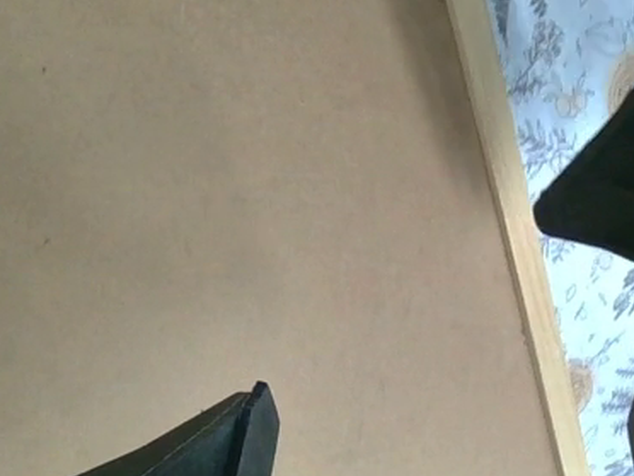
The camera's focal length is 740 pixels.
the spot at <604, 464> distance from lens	349 millimetres.
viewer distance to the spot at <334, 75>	258 millimetres.
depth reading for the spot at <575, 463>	323 millimetres.
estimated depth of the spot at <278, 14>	249 millimetres.
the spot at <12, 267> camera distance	224 millimetres.
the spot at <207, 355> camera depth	249 millimetres.
